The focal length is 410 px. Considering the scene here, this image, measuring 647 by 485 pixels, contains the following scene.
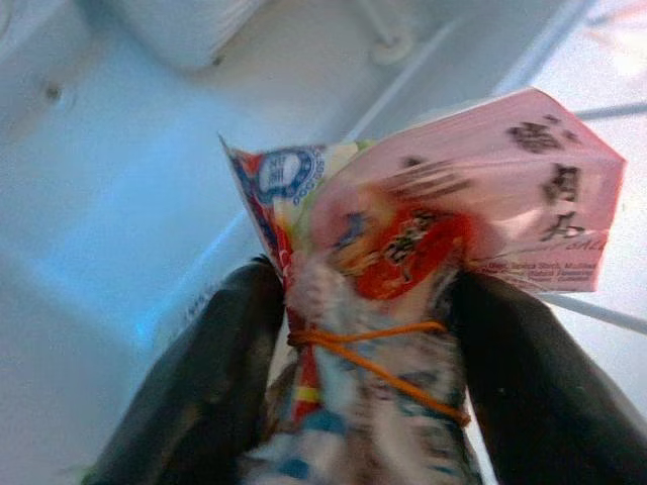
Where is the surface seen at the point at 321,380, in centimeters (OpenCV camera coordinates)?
(-0.1, 2.3, 6.9)

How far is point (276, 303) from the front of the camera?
0.083 m

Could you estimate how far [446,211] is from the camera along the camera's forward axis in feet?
0.268

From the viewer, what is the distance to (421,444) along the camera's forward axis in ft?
0.217

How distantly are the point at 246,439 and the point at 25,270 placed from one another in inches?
9.80

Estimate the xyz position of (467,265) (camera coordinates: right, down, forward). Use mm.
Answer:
(31, 5, 90)

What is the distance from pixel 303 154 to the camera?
0.087 metres

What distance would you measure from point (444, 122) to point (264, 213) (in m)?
0.042

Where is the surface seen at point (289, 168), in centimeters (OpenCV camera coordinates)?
(-0.8, -1.6, 8.6)

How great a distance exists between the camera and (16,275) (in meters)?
0.245

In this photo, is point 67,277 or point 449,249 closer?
point 449,249

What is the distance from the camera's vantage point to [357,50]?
0.293 meters

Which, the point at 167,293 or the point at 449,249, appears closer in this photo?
the point at 449,249

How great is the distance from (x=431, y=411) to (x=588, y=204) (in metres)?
0.052

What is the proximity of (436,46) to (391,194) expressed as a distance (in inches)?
10.56

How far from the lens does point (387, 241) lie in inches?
3.25

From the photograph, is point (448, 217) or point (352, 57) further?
point (352, 57)

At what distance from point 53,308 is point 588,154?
28.2cm

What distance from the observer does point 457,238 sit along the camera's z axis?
86 mm

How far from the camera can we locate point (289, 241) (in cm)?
8.3
